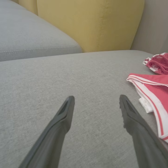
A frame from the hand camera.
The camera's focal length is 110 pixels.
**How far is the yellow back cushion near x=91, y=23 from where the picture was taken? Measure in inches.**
Its depth is about 22.6 in.

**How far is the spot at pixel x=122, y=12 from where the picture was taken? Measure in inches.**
Its depth is about 21.1 in.

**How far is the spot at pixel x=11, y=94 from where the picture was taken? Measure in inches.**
Its depth is about 7.9 in.

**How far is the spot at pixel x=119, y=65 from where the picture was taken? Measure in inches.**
Its depth is about 13.7 in.

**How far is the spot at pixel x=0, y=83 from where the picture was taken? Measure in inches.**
Its depth is about 8.8 in.

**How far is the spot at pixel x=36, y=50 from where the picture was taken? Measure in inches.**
Its depth is about 19.8 in.

